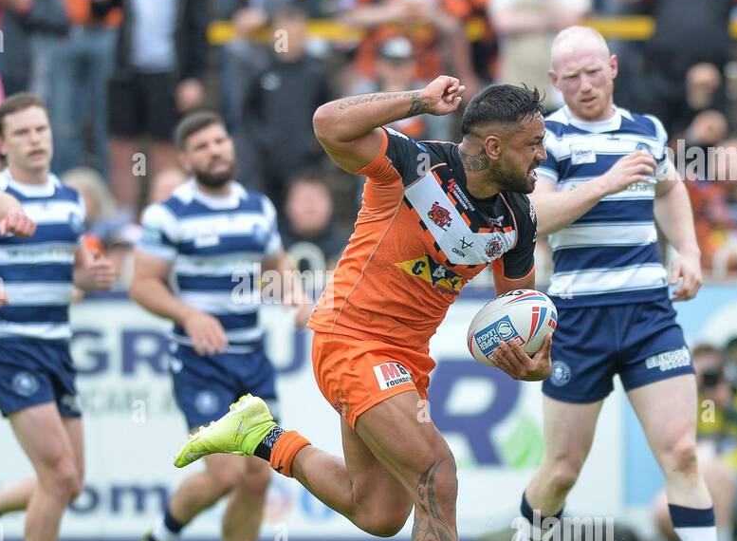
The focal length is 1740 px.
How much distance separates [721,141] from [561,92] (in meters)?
6.56

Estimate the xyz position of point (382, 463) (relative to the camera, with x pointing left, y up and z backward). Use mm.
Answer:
(-60, -814, -7347)

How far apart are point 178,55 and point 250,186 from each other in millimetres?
1420

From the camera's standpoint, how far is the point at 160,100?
52.2ft

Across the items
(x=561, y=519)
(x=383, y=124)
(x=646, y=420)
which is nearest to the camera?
(x=383, y=124)

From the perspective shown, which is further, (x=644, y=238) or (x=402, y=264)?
(x=644, y=238)

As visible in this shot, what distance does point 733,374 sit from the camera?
45.9ft

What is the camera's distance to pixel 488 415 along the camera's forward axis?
1405 cm

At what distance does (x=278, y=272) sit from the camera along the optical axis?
438 inches

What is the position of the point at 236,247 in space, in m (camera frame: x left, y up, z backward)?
(0.82, 0.15, -10.87)

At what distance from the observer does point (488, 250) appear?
735 centimetres

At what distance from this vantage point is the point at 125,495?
1387 cm

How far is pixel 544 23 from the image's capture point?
1588 centimetres

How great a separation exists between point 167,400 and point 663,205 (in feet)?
19.5

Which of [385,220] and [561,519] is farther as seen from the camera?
[561,519]

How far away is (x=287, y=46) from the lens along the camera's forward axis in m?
15.8

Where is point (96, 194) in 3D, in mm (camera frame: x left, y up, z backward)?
(2386, 671, -15232)

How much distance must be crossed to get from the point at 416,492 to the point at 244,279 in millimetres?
3941

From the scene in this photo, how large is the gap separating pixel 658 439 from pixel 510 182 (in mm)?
2028

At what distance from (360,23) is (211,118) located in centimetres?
536

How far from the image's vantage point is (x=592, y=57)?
876 centimetres

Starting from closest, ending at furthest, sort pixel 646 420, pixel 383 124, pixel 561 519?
pixel 383 124
pixel 646 420
pixel 561 519
